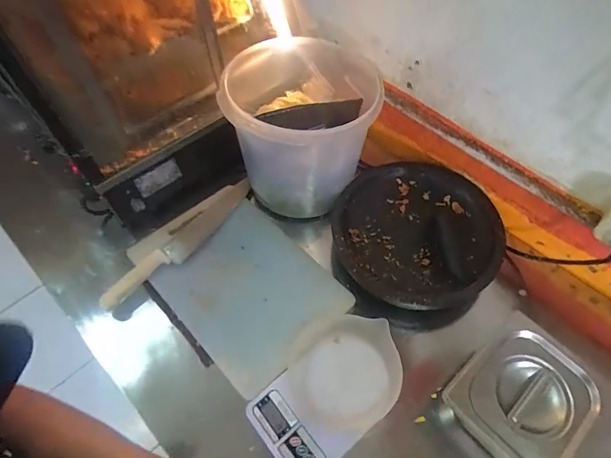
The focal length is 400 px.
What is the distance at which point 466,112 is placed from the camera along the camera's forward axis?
659mm

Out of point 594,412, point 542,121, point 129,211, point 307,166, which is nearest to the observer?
point 594,412

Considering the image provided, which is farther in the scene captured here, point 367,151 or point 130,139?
point 367,151

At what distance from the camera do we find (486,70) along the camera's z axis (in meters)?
0.622

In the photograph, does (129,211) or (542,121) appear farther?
(129,211)

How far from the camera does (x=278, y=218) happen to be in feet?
2.583

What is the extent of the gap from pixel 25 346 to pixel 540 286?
2.688ft

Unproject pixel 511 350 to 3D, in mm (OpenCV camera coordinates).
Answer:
(283, 167, 533)

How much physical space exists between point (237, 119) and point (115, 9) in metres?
0.221

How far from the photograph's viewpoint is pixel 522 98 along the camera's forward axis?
0.600 m

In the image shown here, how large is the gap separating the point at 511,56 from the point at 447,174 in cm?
22.2

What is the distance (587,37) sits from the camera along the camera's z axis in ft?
1.650

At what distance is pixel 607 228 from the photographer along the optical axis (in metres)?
0.530

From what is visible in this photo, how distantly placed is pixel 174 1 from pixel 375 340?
2.160 ft

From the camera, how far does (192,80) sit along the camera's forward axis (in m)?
0.723

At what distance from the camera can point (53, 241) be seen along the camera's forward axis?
30.38 inches

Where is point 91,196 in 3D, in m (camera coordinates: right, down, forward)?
(-0.377, -0.057, 0.752)

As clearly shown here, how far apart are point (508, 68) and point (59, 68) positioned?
655mm

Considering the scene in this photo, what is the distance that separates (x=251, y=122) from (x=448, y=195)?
38.9 centimetres

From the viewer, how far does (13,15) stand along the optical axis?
51.8 cm

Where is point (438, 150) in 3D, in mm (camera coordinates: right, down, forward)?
(267, -156, 786)

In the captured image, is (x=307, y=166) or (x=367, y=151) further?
(x=367, y=151)

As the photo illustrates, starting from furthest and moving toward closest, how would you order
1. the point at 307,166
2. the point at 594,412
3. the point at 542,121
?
the point at 307,166
the point at 542,121
the point at 594,412
